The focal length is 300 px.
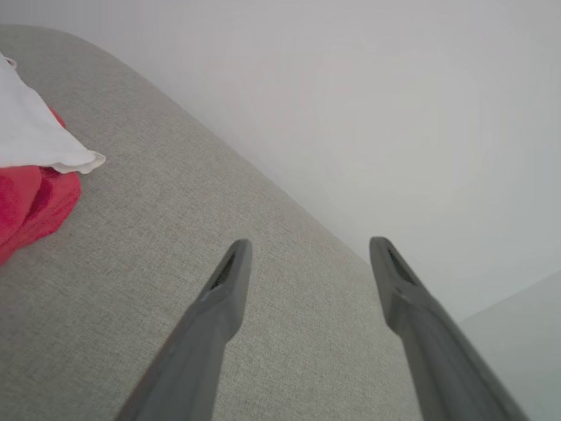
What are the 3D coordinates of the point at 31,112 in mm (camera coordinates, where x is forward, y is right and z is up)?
(207, -166, 65)

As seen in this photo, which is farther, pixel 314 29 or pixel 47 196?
pixel 314 29

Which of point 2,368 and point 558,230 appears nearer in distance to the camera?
point 2,368

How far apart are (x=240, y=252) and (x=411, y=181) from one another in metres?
0.574

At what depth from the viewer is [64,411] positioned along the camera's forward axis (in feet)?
0.529

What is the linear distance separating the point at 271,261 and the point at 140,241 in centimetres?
12.3

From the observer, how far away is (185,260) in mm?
253

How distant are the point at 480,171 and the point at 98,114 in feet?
2.081

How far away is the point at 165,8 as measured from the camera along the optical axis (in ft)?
1.611

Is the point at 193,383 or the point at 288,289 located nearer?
the point at 193,383

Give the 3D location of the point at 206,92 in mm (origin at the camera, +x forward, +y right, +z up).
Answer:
(556, -135, 217)

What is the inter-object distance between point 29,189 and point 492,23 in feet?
1.975

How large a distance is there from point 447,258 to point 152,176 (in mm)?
676

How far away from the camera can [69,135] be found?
0.739 feet

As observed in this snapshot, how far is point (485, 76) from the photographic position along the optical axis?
0.459 m

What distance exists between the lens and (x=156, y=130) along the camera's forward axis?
0.348 meters

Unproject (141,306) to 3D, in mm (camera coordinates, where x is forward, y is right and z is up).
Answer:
(211, -94, -65)

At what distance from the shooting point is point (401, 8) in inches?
16.81

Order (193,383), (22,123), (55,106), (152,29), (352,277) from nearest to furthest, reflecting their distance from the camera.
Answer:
1. (193,383)
2. (22,123)
3. (55,106)
4. (352,277)
5. (152,29)

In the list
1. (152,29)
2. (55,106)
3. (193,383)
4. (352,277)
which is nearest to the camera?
(193,383)

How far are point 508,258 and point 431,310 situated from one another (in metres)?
0.797

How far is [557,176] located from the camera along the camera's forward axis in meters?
0.533

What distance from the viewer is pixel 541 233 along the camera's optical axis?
0.607 metres
